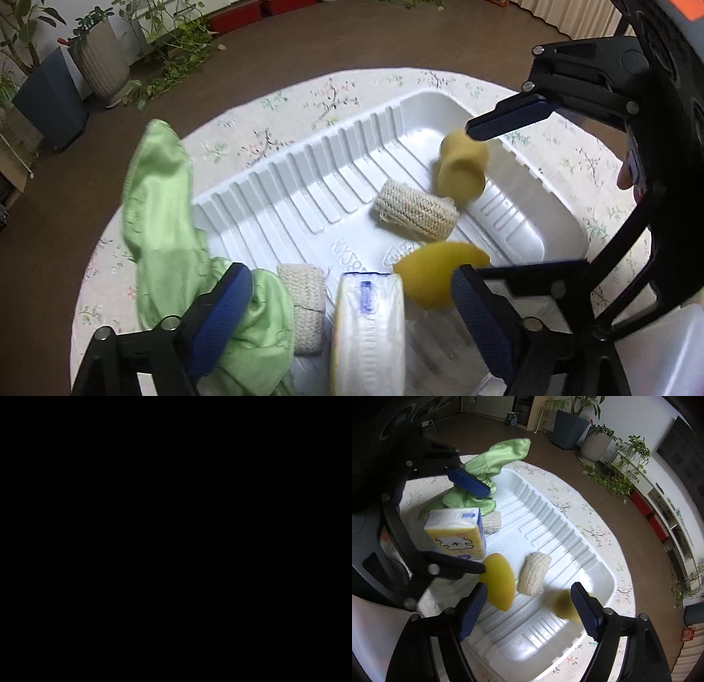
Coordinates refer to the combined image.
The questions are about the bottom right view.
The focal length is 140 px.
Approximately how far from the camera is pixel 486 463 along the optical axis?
0.12 meters

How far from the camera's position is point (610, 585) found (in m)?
0.16

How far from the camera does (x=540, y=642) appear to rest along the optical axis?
137 mm

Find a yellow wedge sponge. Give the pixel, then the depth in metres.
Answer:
[498,580], 0.131 metres

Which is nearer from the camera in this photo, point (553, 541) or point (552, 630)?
point (552, 630)

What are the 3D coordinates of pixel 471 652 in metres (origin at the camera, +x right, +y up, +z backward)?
(-0.068, -0.124, -0.115)

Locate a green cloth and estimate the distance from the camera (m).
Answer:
[493,457], 0.122 m

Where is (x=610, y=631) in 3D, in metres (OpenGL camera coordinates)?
(0.043, -0.043, -0.051)

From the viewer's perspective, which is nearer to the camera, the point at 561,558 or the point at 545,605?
the point at 545,605

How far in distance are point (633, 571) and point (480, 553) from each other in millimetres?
1085

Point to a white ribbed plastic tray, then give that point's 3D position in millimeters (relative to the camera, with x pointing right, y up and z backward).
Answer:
[571,536], at (62, 17, -185)

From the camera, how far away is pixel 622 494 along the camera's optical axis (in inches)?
45.11

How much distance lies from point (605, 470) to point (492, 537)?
1741 millimetres

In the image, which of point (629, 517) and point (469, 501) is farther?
point (629, 517)

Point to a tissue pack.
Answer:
(457,533)

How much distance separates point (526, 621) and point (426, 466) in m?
0.19

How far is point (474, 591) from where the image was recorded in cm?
9.2

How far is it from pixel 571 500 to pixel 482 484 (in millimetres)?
181

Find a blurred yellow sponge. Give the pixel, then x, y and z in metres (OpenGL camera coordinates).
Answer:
(562,605), at (0.038, -0.061, -0.135)

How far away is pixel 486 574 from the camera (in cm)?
13.3

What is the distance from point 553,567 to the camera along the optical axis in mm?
181

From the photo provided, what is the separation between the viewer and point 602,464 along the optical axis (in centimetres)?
129.9
